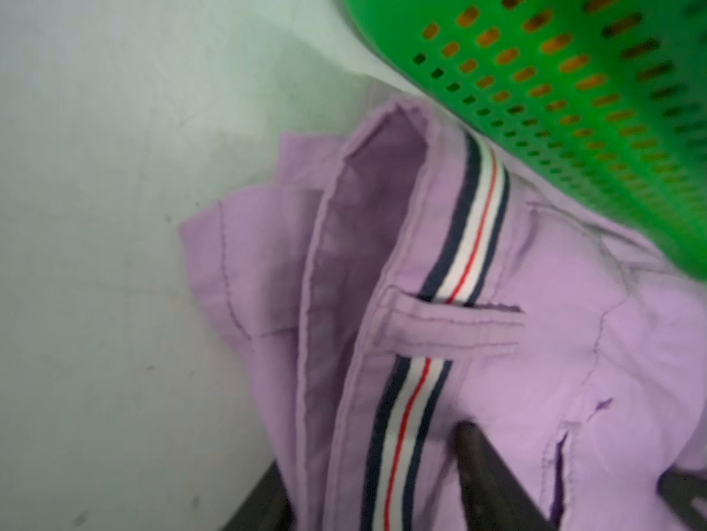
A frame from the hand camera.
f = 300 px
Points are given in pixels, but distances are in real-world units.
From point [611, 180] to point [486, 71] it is 6.6 cm.
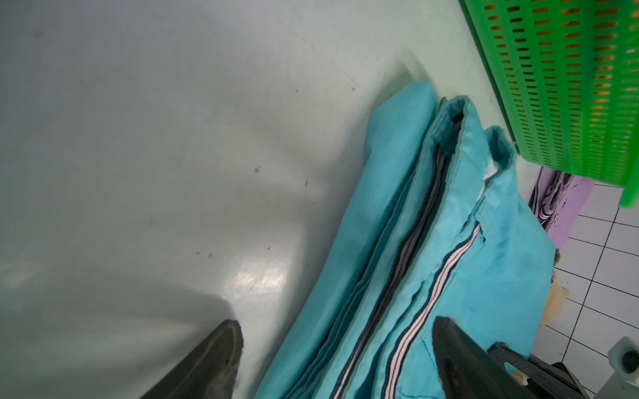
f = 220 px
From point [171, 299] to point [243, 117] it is 7.1 cm.
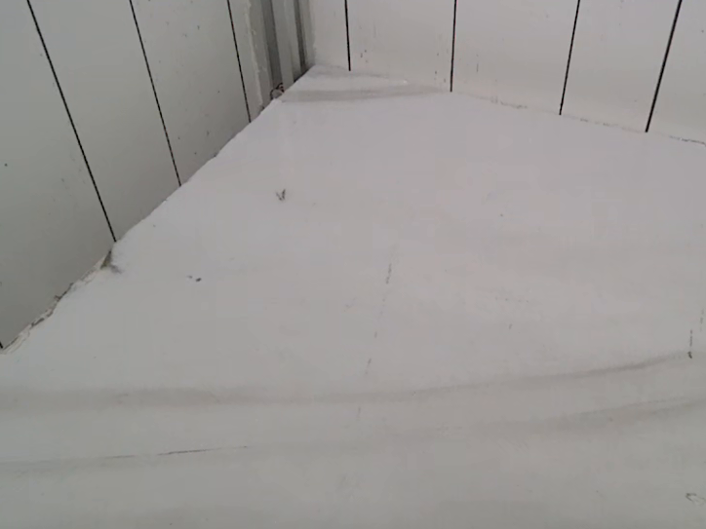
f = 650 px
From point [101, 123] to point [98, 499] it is 25.4 cm.
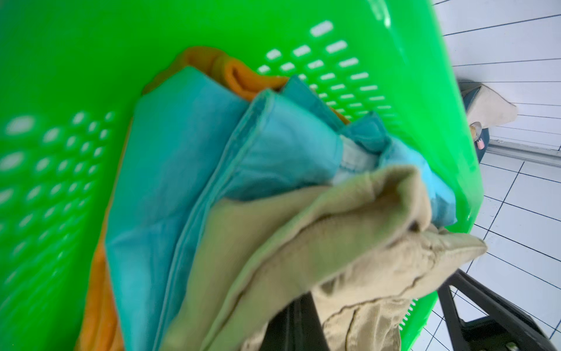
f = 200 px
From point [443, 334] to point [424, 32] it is 84.1 cm.
